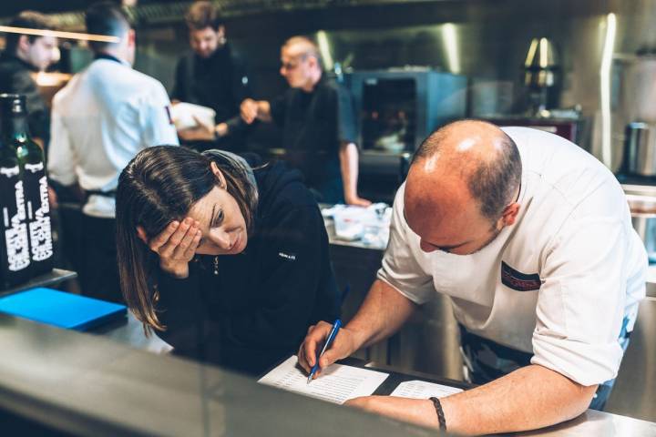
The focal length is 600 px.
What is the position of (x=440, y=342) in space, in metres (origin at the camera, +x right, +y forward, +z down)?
(0.38, 2.02, 0.42)

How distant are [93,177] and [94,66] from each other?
32 centimetres

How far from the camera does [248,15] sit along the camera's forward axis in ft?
13.5

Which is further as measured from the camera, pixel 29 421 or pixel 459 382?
pixel 459 382

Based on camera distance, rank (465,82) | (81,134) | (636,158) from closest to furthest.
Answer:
(81,134) < (636,158) < (465,82)

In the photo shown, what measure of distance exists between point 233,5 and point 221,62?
1.31m

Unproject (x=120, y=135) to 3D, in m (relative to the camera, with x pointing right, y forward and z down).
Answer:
(-0.54, 1.57, -0.22)

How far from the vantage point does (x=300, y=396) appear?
0.39 metres

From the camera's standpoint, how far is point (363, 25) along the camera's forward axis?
3857 millimetres

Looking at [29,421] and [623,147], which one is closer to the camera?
[29,421]

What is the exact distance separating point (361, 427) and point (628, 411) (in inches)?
67.7

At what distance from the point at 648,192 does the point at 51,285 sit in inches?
89.0

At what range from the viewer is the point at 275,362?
1.11m

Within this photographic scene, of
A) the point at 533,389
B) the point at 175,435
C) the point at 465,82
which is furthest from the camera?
the point at 465,82

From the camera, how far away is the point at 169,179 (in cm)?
101

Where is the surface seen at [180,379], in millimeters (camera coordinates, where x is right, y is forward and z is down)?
(-96, 394, 105)

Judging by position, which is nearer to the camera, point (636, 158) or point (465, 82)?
point (636, 158)

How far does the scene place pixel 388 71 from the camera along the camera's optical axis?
11.0 feet

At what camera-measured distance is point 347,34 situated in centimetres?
391

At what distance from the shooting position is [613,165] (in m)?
3.17

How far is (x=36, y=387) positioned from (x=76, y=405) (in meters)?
0.04

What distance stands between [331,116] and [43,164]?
64.9 inches

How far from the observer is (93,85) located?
169cm
